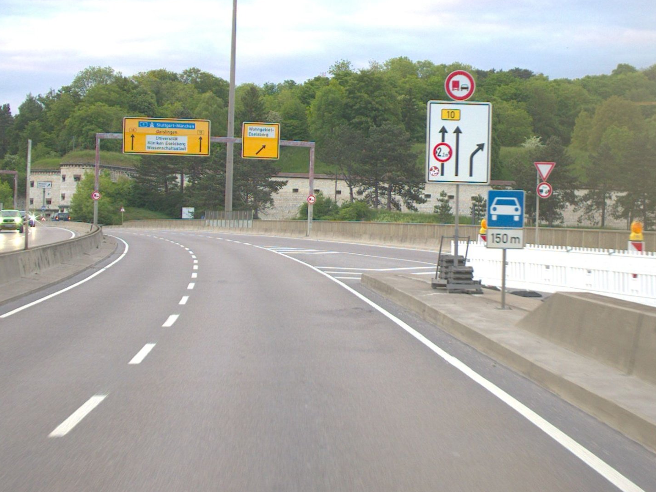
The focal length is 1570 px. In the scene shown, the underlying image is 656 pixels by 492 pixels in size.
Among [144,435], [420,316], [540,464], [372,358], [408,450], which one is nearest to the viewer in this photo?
[540,464]

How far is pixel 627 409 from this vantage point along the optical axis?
39.3 feet

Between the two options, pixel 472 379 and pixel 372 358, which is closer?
pixel 472 379

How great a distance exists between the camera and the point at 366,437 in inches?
456

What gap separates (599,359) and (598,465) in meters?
5.88

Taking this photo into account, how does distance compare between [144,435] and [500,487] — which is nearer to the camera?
[500,487]

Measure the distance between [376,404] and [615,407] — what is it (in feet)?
7.33

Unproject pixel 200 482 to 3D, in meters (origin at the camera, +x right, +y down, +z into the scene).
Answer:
(-0.77, 1.42, 9.53)

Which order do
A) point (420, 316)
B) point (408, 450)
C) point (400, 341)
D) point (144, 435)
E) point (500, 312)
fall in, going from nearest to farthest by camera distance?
point (408, 450) → point (144, 435) → point (400, 341) → point (500, 312) → point (420, 316)

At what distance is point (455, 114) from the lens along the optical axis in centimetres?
3046

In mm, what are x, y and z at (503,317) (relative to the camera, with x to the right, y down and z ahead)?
(2528, 1024, 22565)

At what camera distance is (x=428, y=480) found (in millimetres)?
9633

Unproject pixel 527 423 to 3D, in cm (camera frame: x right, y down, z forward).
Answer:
(158, 139, 1240)

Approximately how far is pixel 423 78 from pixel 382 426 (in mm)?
18604

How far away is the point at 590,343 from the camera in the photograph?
16759 mm

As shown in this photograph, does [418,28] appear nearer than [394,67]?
Yes

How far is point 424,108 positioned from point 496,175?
1908 mm

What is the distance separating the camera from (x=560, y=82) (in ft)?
99.3

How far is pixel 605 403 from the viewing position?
1278 cm

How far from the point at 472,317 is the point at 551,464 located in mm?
12267

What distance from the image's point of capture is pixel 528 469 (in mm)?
10093

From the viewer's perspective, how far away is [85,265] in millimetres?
45010

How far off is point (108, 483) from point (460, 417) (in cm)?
402
